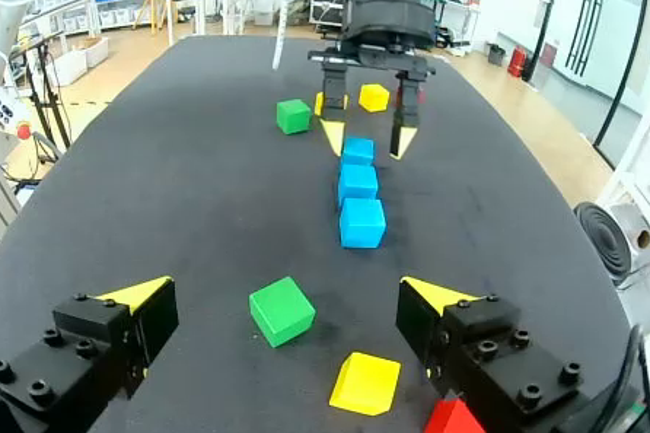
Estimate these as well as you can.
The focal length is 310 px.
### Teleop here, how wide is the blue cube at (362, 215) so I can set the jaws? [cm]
3.5

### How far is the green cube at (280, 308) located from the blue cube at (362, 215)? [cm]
10.1

